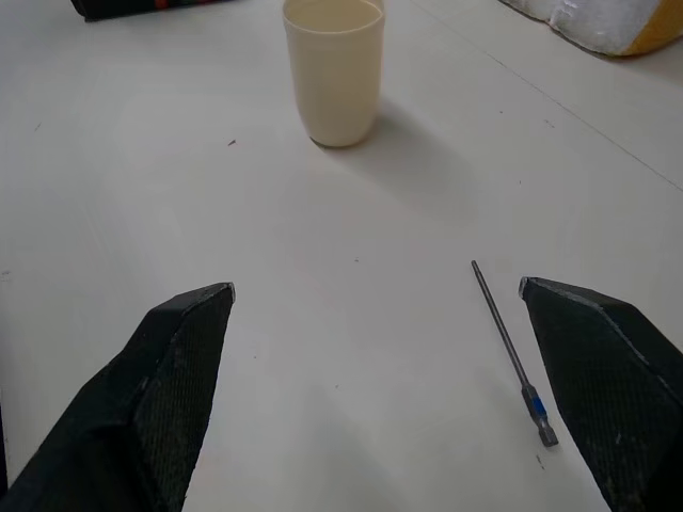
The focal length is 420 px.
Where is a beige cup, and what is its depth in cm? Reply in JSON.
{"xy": [335, 36], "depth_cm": 22.1}
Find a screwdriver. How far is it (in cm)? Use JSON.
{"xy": [531, 400], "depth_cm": 18.9}
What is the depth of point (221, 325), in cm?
9.3
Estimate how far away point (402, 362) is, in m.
0.206
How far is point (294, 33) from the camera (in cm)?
22.9
